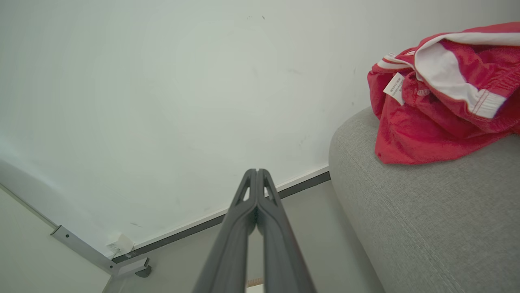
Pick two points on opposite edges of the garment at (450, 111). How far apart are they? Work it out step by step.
True size ≈ 13.1 cm
Edge pixels: (440, 33), (457, 158)
Size in pixels = √((457 - 440)² + (158 - 33)²) = 126 px
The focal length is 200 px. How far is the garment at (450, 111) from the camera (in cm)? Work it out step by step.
Distance = focal length × true size / size in pixels = 200 × 13.1 / 126 = 20.8 cm
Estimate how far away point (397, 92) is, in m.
0.227
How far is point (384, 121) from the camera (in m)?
0.275
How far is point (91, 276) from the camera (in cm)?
77.2
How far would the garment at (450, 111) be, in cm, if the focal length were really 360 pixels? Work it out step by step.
Distance = focal length × true size / size in pixels = 360 × 13.1 / 126 = 37.4 cm
